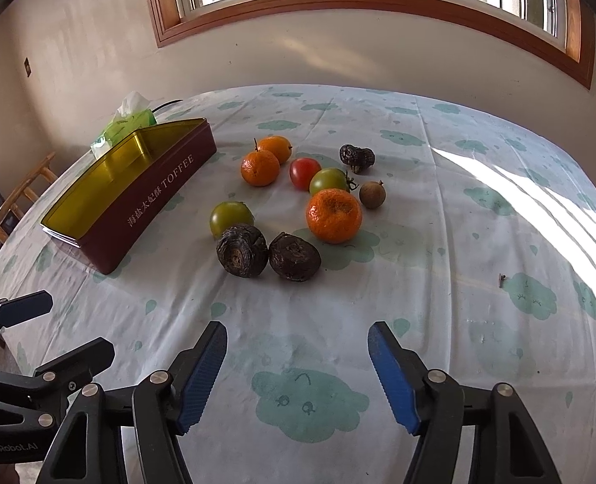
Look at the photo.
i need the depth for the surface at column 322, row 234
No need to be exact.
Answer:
Somewhere near 19 centimetres.
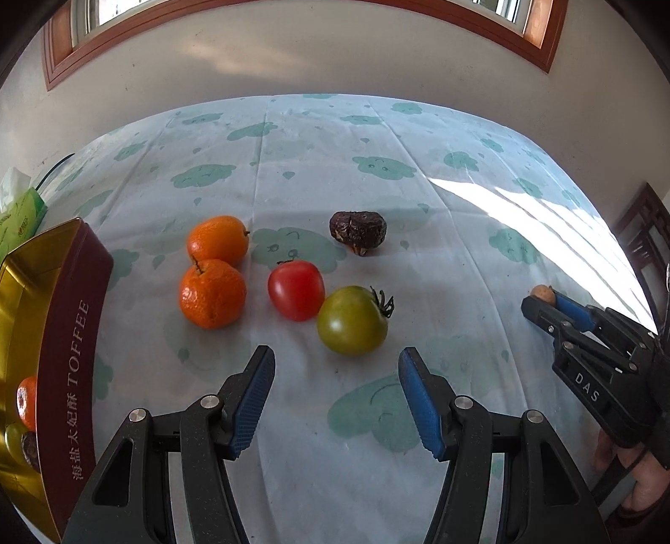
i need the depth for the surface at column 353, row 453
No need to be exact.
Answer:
Somewhere near 11 centimetres.
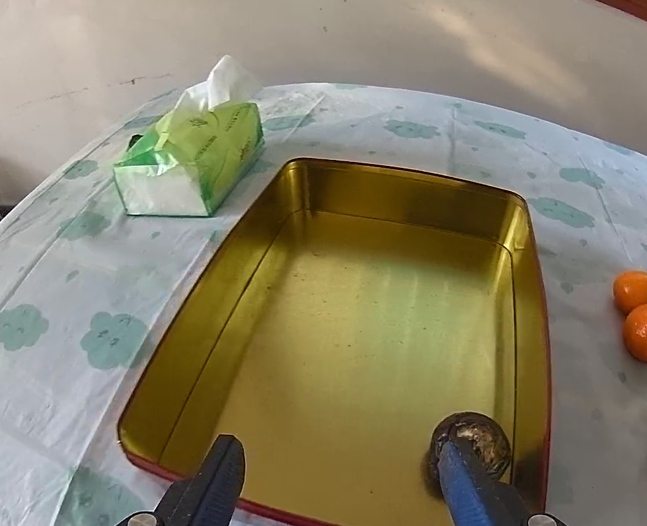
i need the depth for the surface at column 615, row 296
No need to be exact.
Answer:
Somewhere near 24 centimetres.
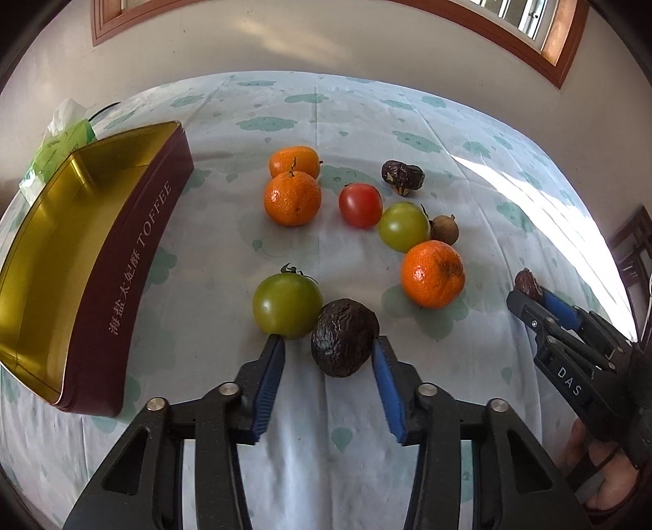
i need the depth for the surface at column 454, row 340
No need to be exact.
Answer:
Somewhere near 15 centimetres.
